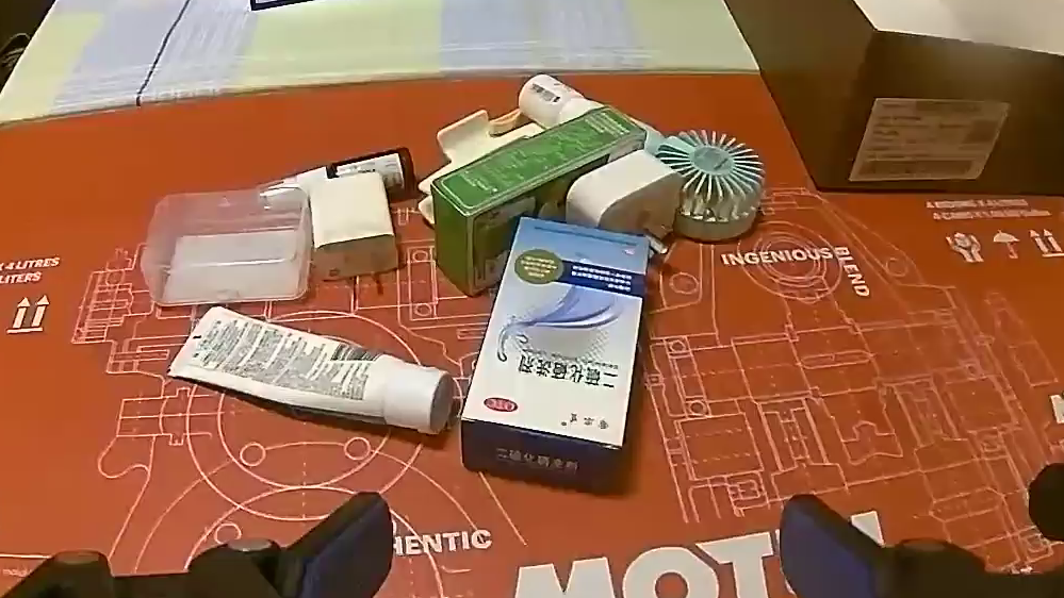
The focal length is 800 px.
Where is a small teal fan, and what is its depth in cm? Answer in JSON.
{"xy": [717, 176], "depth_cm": 42.1}
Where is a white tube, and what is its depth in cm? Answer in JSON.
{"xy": [312, 367], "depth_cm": 33.9}
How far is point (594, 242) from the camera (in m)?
0.369
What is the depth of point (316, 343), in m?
0.350
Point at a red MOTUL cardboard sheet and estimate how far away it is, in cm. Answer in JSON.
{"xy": [823, 383], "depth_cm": 37.9}
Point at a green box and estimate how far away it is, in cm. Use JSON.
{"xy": [530, 192], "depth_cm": 37.4}
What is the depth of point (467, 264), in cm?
37.8
